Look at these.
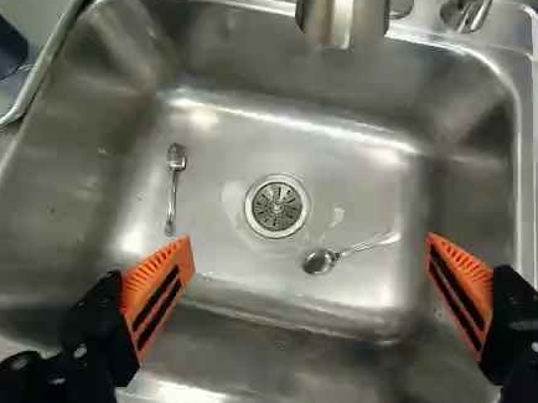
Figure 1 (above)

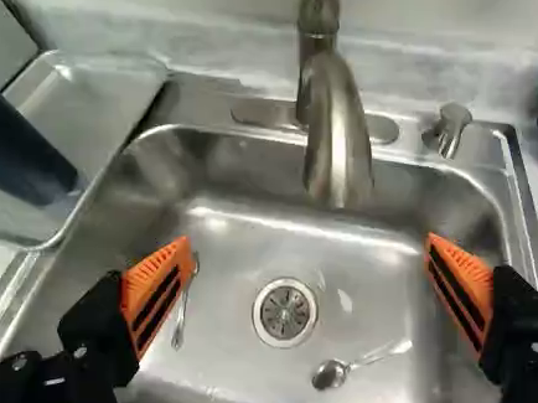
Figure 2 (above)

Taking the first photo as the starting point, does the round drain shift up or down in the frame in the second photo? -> down
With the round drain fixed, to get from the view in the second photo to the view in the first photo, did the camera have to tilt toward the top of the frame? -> no
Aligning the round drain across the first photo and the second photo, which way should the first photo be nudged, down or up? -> down
